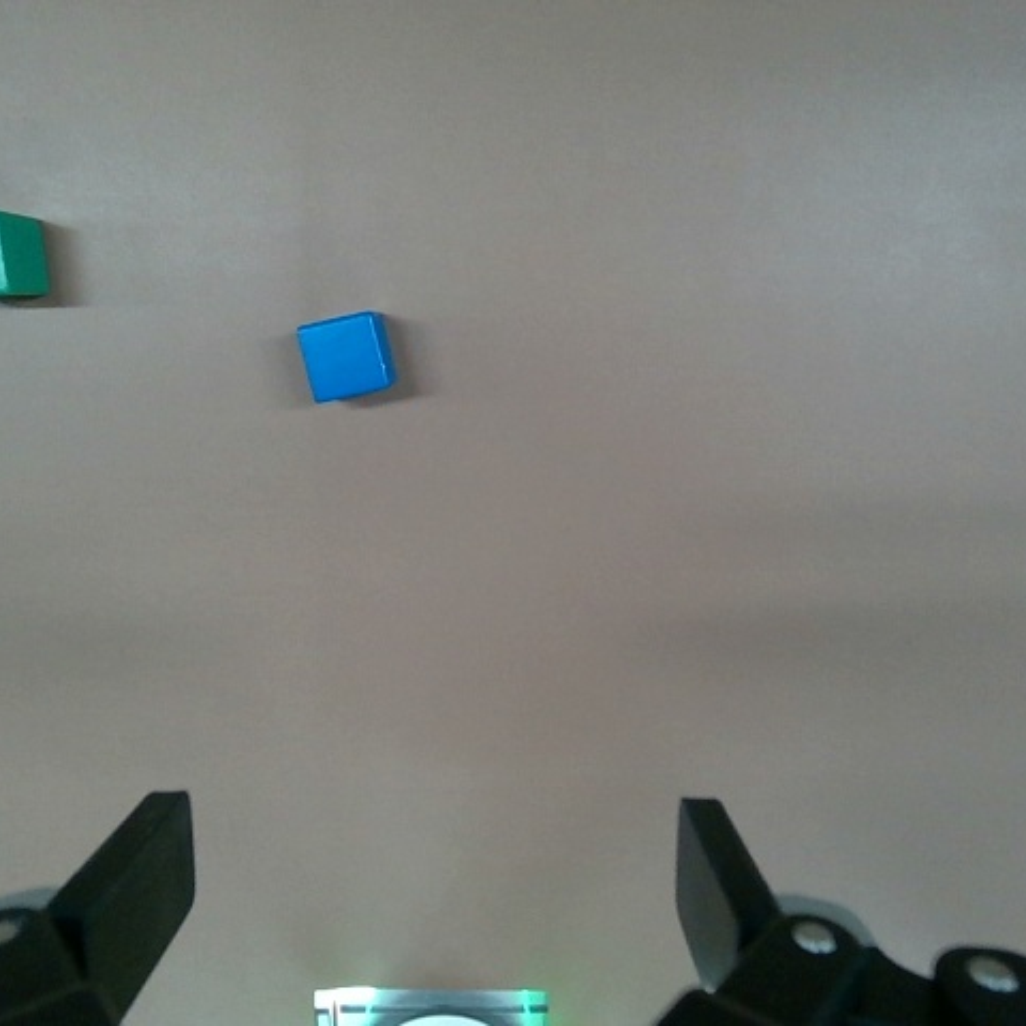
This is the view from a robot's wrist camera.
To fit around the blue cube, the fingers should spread 0.057m.
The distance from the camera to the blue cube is 0.524m.
